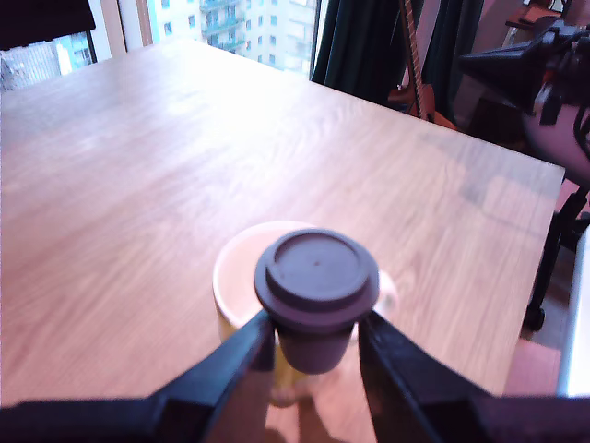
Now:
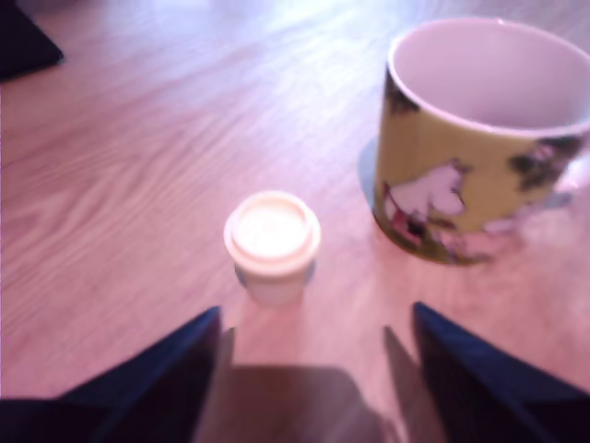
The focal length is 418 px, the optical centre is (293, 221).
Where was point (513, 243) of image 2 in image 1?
[331, 377]
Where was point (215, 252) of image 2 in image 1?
hidden
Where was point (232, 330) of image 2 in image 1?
out of view
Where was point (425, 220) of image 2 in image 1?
hidden
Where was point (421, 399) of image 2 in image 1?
out of view
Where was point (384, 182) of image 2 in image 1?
hidden
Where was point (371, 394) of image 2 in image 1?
out of view
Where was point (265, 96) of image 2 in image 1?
[142, 248]
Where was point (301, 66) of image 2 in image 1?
[175, 214]
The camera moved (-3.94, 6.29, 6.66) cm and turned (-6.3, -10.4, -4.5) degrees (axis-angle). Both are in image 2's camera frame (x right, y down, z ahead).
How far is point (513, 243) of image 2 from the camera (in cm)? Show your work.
Same point in image 1: (331, 377)
Lens distortion: small
Corrected for the turn = (331, 377) rotated by (6.3, 10.4, 4.5) degrees = (396, 336)
Disparity in x = 396 − 513 = -117 px
Pixels from centre = 396 − 293 = 103 px
Depth = (focal length × move right − pixels from centre × move ahead) / disparity = (418 × (-3.94) − 103 × 6.66) / (-117) = (-1646.92 − 685.98) / (-117) = -2332.9 / (-117) = 19.9 cm
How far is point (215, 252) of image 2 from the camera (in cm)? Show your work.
Same point in image 1: hidden, so can't triangulate
Depth ≈ 20.0 cm
